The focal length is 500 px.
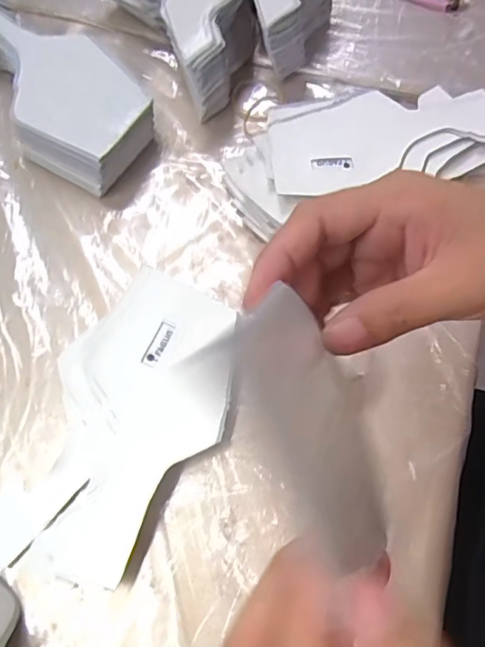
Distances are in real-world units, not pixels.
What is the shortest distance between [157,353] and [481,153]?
1.066 feet

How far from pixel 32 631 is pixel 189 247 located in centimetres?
29.7

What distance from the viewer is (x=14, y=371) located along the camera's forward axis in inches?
15.84

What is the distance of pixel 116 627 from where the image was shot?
0.32 meters

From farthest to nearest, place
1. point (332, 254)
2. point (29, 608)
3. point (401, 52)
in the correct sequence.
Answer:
point (401, 52)
point (29, 608)
point (332, 254)

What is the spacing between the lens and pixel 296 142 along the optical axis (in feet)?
1.43

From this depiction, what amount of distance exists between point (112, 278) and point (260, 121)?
0.20m

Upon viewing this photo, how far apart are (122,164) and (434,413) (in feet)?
1.07

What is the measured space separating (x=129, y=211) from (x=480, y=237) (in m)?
0.33

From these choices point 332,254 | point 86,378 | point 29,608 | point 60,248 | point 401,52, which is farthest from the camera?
point 401,52

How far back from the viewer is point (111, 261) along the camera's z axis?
1.422 feet

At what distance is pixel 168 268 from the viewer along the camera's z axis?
16.74 inches

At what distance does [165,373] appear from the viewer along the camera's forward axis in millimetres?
374

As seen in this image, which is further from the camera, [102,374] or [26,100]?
[26,100]

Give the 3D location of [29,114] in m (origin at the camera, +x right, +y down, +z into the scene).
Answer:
(-0.170, -0.167, 0.445)

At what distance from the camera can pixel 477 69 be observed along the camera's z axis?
1.582 feet

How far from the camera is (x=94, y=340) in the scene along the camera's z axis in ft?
1.29

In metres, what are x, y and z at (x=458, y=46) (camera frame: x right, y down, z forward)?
(0.212, -0.268, 0.494)

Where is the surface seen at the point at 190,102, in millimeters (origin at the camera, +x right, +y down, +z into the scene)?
(-45, -204, 496)

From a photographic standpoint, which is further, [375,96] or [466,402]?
[375,96]

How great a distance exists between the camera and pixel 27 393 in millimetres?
396

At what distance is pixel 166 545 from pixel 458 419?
0.23 m
